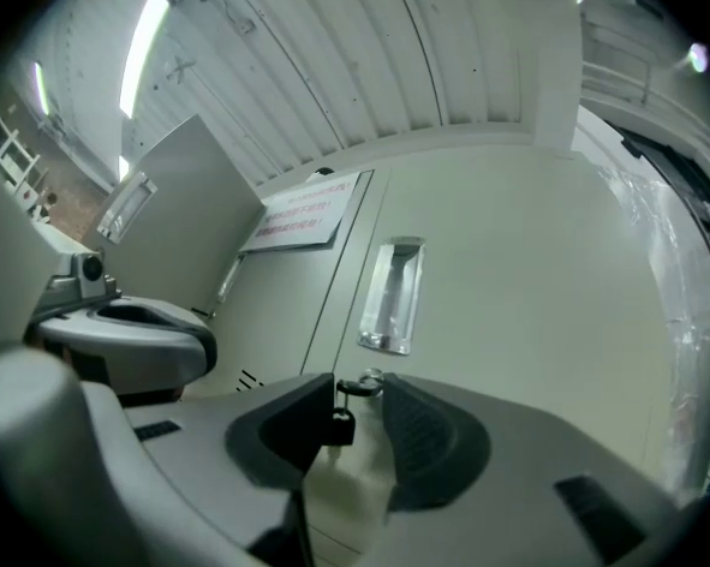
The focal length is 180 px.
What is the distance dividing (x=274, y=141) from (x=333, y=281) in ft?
5.653

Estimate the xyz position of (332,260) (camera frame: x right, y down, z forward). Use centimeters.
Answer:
(-2.4, -2.5, 19.1)

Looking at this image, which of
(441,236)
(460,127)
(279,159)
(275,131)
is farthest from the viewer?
(279,159)

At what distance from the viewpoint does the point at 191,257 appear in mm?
258

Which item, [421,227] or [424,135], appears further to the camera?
[424,135]

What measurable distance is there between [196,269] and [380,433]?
37.4 cm

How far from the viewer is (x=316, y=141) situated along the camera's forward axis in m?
1.180

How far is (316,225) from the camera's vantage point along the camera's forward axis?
235mm

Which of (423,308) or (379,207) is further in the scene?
(379,207)

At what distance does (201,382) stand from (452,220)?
1.250 feet

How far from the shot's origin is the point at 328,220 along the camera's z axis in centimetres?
22.9

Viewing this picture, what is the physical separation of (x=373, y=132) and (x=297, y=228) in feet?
4.139

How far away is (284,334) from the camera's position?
6.79 inches

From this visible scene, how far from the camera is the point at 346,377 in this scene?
12.7 cm

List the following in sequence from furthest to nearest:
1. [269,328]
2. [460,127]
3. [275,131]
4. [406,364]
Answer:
[275,131], [460,127], [269,328], [406,364]

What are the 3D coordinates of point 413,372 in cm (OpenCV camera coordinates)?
(3.9, 5.9, 10.8)

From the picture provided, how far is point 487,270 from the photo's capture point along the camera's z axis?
118mm

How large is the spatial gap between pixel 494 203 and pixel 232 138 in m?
2.083

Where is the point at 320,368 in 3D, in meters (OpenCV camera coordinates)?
(-0.029, 0.070, 0.139)

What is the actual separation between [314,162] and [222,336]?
1567 mm

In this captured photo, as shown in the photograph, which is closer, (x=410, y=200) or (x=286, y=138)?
(x=410, y=200)

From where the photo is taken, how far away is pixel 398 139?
97.3cm

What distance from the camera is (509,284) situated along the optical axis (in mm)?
106
